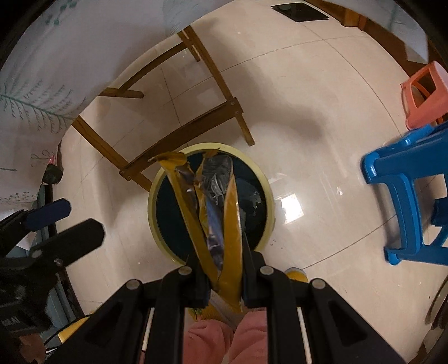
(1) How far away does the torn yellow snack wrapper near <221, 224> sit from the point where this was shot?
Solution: 7.2 cm.
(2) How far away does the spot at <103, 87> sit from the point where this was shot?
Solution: 9.1 cm.
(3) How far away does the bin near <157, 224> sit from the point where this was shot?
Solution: 32.1 cm.
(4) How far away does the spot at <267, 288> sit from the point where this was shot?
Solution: 6.8 cm.
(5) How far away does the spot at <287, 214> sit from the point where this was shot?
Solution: 48.3 cm.
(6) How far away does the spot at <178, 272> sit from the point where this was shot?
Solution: 7.5 cm.
